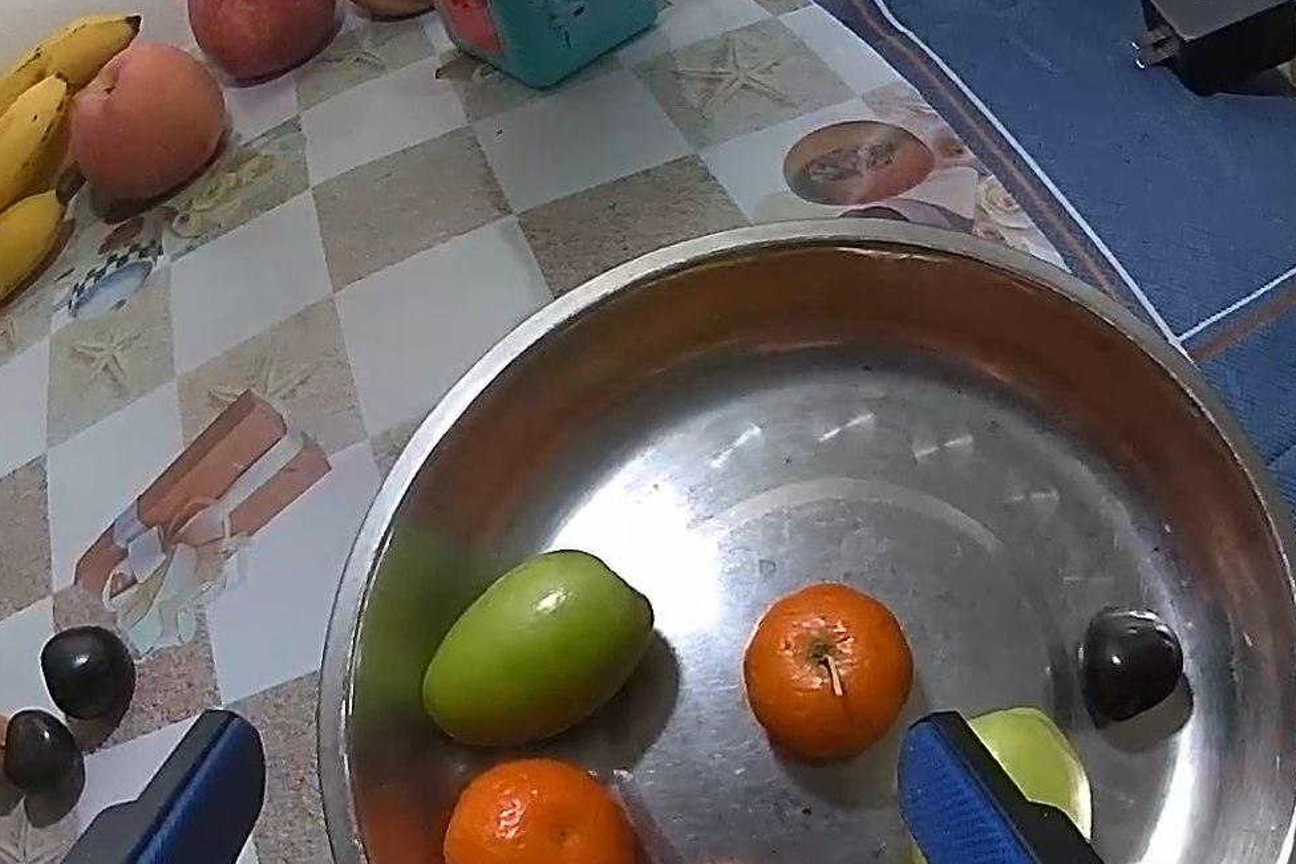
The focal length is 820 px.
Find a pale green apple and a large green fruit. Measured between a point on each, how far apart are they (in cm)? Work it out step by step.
Pale green apple: at (1047, 762), depth ~ 13.3 cm
Large green fruit: at (534, 665), depth ~ 16.8 cm
Offset in the image plane ~ 10.1 cm
Depth offset = 16.8 - 13.3 = 3.5 cm
Distance = sqrt(offset in the image plane**2 + depth offset**2) = sqrt(10.1**2 + 3.5**2) = 10.7 cm
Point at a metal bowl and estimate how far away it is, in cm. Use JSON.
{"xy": [1231, 446], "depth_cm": 14.8}
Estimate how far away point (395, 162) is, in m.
0.285
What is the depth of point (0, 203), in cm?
29.3
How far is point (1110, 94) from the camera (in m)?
0.239
